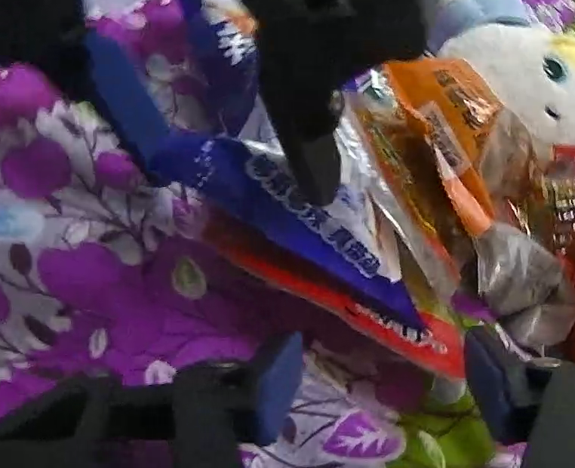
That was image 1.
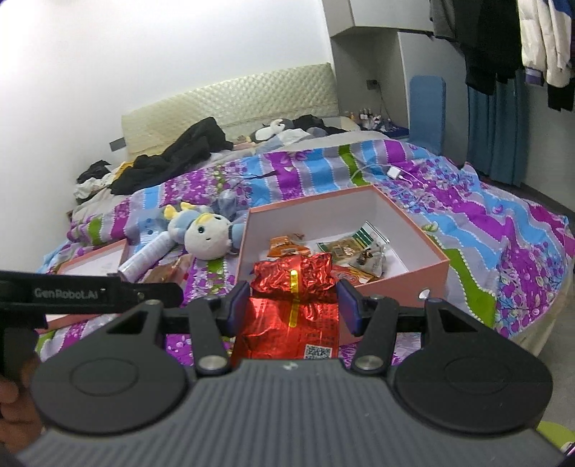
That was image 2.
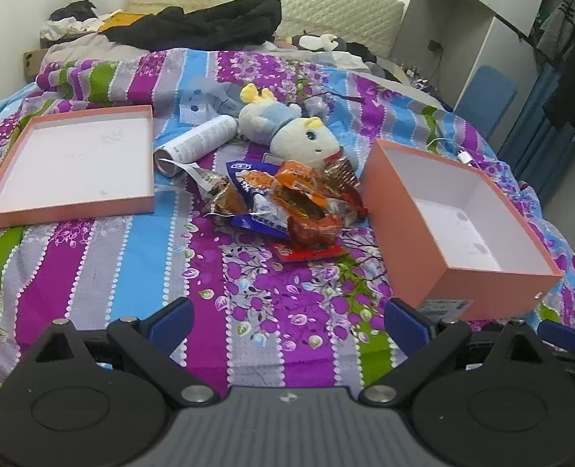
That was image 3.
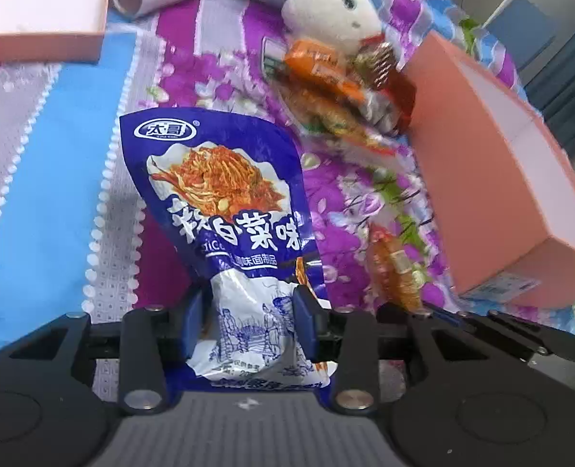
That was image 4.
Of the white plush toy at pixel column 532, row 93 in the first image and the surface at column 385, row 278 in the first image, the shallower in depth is the surface at column 385, row 278 in the first image.
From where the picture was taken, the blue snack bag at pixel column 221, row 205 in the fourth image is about 16.9 centimetres away.
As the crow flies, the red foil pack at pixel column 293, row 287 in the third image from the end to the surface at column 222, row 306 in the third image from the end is 5.2 centimetres.
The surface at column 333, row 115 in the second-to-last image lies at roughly 81.2 centimetres from the camera.
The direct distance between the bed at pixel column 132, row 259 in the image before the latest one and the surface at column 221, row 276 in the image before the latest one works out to 12.3 centimetres.
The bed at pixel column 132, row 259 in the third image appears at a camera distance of 37.5 centimetres.
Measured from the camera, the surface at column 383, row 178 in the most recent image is 34.7 centimetres away.
